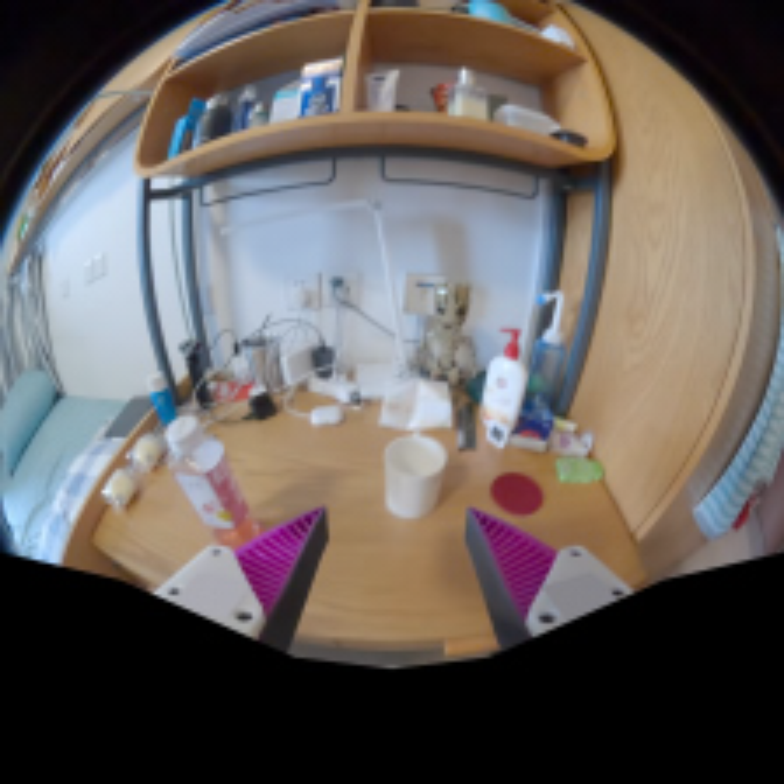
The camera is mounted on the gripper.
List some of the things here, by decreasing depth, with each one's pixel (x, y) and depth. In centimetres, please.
- black power adapter: [323, 355], 62.2 cm
- blue bottle: [547, 355], 59.9 cm
- silver bear figurine: [446, 355], 58.4 cm
- white computer mouse: [323, 414], 55.6 cm
- black power adapter: [260, 400], 55.0 cm
- white tissue: [418, 404], 54.5 cm
- blue bottle: [159, 393], 46.6 cm
- red round coaster: [512, 491], 42.5 cm
- white cup: [414, 463], 40.9 cm
- clear plastic bottle: [201, 467], 25.0 cm

